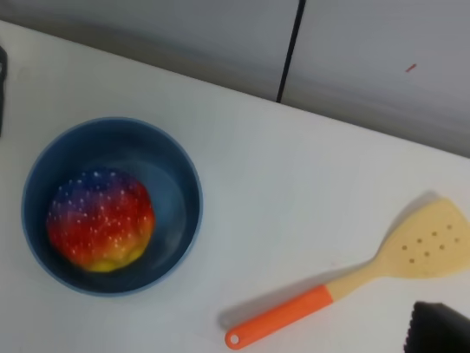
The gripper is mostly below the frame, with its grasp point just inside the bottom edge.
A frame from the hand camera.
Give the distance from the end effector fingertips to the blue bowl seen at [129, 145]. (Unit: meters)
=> about 0.261 m
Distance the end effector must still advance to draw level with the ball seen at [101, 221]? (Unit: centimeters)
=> about 21.1 cm
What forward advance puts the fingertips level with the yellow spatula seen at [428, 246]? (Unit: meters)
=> about 0.224 m
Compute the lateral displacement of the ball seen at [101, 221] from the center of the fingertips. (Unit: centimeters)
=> 6.2 cm left
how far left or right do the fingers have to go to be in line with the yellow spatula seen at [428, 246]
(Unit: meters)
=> 0.159 m right
